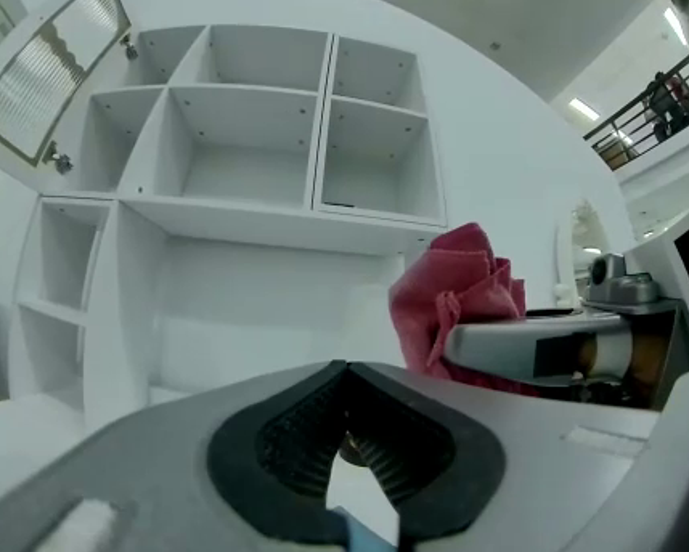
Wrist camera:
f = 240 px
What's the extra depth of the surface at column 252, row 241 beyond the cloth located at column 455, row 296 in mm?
499

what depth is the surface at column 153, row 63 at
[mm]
525

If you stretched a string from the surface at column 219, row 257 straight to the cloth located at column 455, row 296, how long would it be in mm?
648

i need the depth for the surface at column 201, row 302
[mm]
603

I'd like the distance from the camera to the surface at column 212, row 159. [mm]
636

